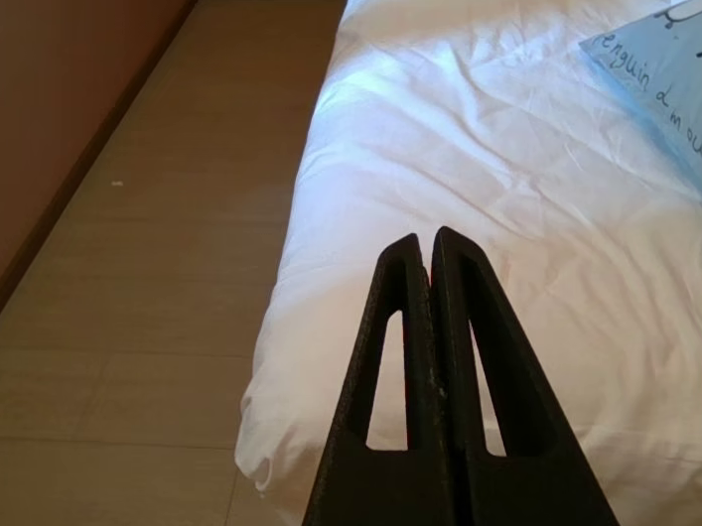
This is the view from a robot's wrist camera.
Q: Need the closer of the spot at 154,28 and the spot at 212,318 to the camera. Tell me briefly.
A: The spot at 212,318.
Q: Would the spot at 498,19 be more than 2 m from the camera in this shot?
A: Nope
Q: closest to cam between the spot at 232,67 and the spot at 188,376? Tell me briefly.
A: The spot at 188,376 is the nearer one.
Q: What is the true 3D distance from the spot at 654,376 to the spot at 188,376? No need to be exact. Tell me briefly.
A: The distance is about 0.9 m.
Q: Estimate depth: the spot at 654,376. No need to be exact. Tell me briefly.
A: I'd estimate 0.5 m.
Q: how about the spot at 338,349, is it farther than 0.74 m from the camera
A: Nope
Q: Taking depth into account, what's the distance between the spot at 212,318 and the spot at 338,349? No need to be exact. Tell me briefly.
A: My estimate is 0.8 m.
